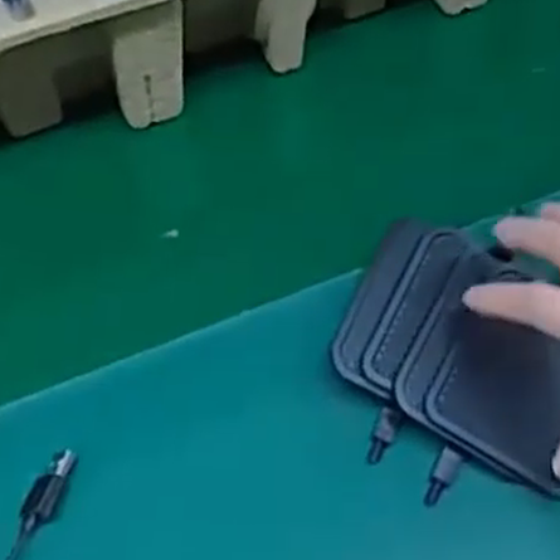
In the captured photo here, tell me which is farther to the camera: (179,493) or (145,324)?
(145,324)

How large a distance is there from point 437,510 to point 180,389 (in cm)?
13.9

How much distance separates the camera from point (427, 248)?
483mm

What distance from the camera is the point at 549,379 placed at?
1.494ft

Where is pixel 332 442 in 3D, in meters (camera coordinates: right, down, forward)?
(0.027, 0.081, 0.487)

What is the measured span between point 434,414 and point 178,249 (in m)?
0.252

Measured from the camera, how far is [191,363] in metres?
0.491

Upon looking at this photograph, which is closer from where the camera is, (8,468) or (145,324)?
(8,468)

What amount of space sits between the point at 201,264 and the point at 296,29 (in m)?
0.171

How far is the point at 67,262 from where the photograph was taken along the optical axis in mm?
601

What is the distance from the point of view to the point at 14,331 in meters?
0.593

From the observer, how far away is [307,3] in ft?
1.795

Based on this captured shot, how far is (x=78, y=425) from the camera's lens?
0.477 meters

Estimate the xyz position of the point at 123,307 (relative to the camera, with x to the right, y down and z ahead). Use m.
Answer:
(-0.098, 0.017, 0.626)

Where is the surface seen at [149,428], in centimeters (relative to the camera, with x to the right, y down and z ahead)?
(-6.3, 7.2, 48.6)

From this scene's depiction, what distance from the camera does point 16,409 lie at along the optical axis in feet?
1.535

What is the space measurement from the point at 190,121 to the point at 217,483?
9.13 inches

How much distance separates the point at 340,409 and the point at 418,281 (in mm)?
76

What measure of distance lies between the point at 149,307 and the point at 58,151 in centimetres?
11.9

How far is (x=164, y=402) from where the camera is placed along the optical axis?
48.9cm

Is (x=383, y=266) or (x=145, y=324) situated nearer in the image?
(x=383, y=266)
